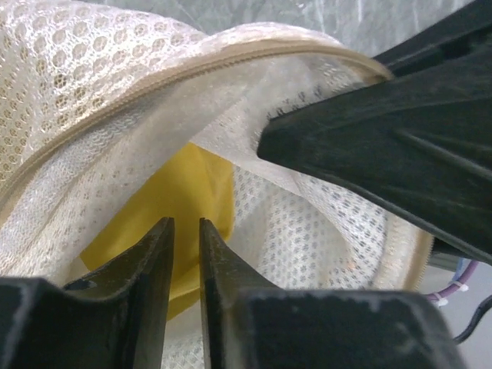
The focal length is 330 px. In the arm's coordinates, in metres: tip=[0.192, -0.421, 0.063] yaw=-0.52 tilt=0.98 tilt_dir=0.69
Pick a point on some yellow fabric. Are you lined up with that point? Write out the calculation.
Yellow fabric: pixel (185, 194)
Going straight down, the gripper lands at: (180, 224)
Error right in the picture ≈ 0.001 m
Error up in the picture ≈ 0.014 m
Picture right, in the arm's axes = (cos(yaw), sin(yaw)) = (cos(-0.52), sin(-0.52)) = (0.868, -0.497)
Picture up, in the arm's axes = (-sin(yaw), cos(yaw)) = (0.497, 0.868)
Move = error right * picture right + error up * picture up = 0.001 * (0.868, -0.497) + 0.014 * (0.497, 0.868) = (0.008, 0.012) m
Target = tip + move = (0.192, -0.421) + (0.008, 0.012) = (0.200, -0.409) m
Distance to move = sqrt(0.008^2 + 0.012^2) = 0.014 m
Lined up (within 0.02 m)? 0.014 < 0.02, so yes
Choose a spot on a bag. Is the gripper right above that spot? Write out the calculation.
Bag: pixel (45, 99)
Going straight down, the gripper lands at: (180, 224)
Error right in the picture ≈ -0.059 m
Error up in the picture ≈ 0.041 m
Picture right, in the arm's axes = (cos(yaw), sin(yaw)) = (cos(-0.52), sin(-0.52)) = (0.868, -0.497)
Picture up, in the arm's axes = (-sin(yaw), cos(yaw)) = (0.497, 0.868)
Move = error right * picture right + error up * picture up = -0.059 * (0.868, -0.497) + 0.041 * (0.497, 0.868) = (-0.031, 0.065) m
Target = tip + move = (0.192, -0.421) + (-0.031, 0.065) = (0.161, -0.356) m
Distance to move = sqrt((-0.031)^2 + 0.065^2) = 0.072 m
Lined up (within 0.02 m)? 0.072 >= 0.02, so no
